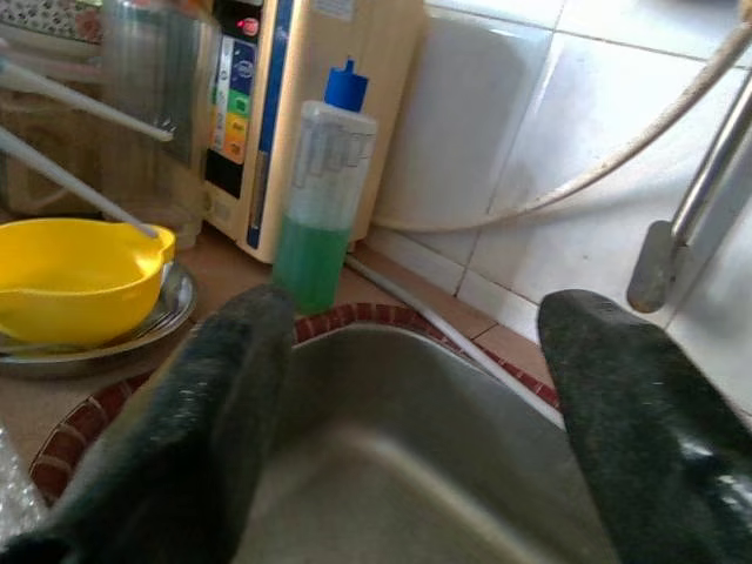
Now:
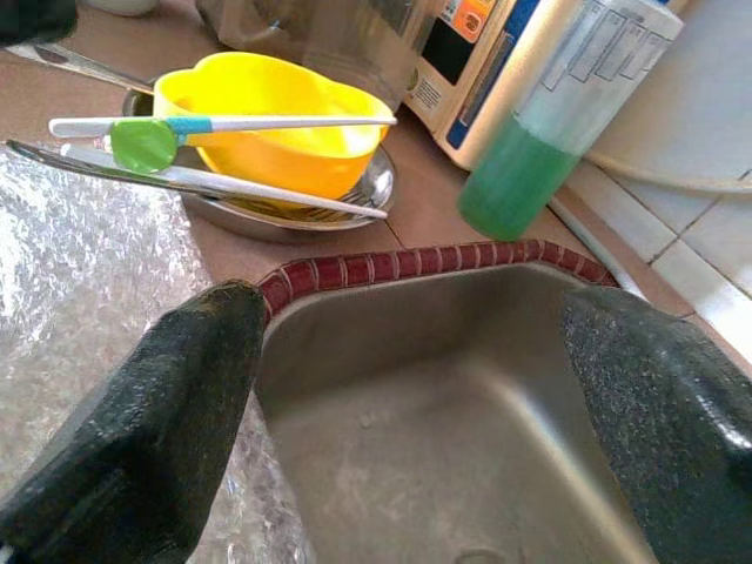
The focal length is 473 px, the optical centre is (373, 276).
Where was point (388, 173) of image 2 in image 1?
[188, 285]
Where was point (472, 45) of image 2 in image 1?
[241, 165]
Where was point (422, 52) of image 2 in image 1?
[205, 178]
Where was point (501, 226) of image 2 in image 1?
[308, 302]
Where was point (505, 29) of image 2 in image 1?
[260, 149]
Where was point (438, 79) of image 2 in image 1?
[226, 196]
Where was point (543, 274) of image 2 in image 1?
[365, 331]
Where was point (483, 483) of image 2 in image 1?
[372, 538]
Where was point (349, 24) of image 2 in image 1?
[137, 171]
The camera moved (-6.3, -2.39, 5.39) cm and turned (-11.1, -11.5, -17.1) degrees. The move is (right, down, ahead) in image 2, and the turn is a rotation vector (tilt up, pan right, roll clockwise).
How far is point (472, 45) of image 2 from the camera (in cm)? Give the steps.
Match in image 1: (241, 165)
Lens distortion: small
Without the rotation = (241, 165) rotated by (11.1, 11.5, 17.1) degrees = (386, 46)
Disparity in x = 386 - 472 = -86 px
Pixels from centre = 386 - 373 = 13 px
Depth = (focal length · move right - pixels from centre · move ahead) / disparity = (473 · (-6.3) - 13 · 5.39) / (-86) = (-2979.9 - 70.07) / (-86) = -3049.97 / (-86) = 35.5 cm
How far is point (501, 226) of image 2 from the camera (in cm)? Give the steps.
Match in image 1: (308, 302)
Lens distortion: small
Without the rotation = (308, 302) rotated by (11.1, 11.5, 17.1) degrees = (411, 205)
Disparity in x = 411 - 501 = -90 px
Pixels from centre = 411 - 373 = 38 px
Depth = (focal length · move right - pixels from centre · move ahead) / disparity = (473 · (-6.3) - 38 · 5.39) / (-90) = (-2979.9 - 204.82) / (-90) = -3184.72 / (-90) = 35.4 cm
